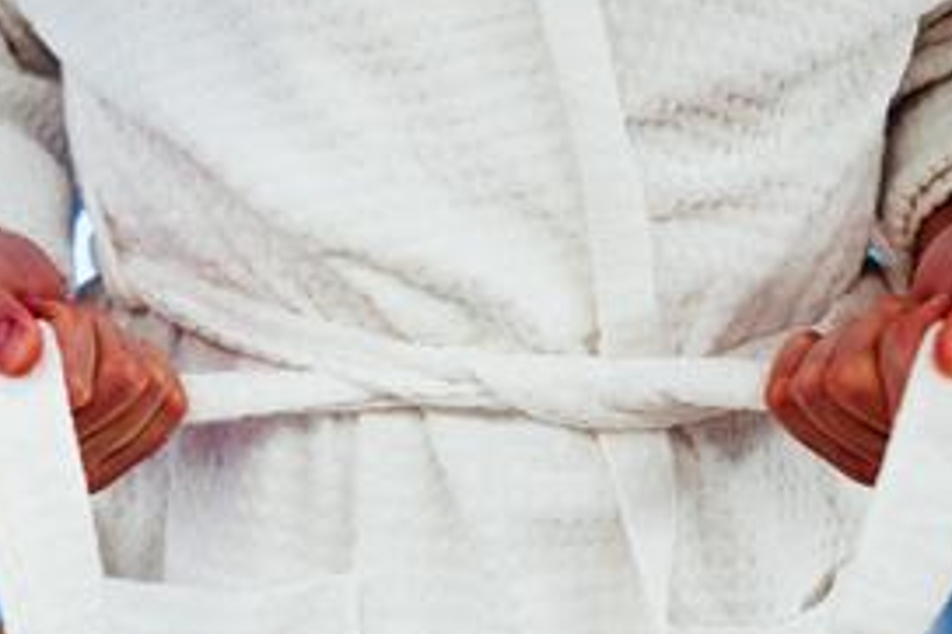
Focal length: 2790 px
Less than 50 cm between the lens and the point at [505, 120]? No
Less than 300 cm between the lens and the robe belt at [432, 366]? Yes
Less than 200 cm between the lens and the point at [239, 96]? Yes
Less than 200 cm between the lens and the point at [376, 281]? Yes
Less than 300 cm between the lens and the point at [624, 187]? Yes
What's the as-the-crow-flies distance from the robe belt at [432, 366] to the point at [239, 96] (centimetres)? About 15.0 cm, straight-line.
